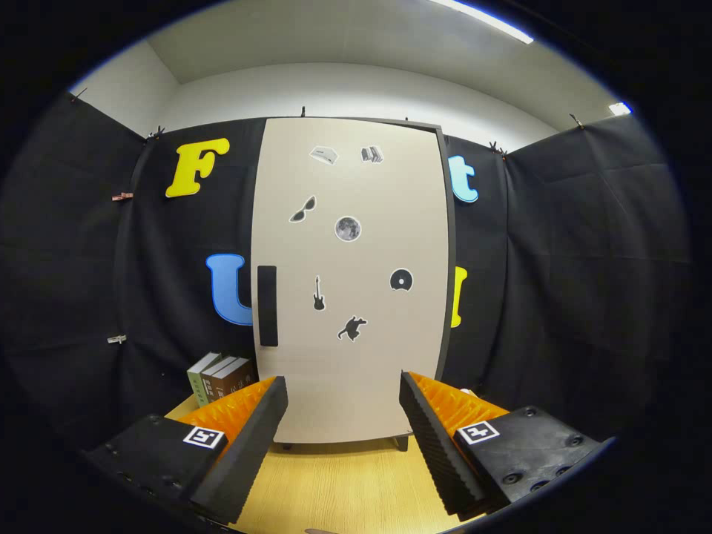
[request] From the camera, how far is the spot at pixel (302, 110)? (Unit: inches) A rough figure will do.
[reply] 35
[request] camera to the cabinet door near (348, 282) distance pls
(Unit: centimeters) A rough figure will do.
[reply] 38
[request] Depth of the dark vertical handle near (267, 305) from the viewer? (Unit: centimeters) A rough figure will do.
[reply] 35
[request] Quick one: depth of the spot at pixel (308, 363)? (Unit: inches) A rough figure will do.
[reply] 14
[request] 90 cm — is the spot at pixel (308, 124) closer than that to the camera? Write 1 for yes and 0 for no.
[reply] 1
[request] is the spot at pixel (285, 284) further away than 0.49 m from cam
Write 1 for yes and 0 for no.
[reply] 0
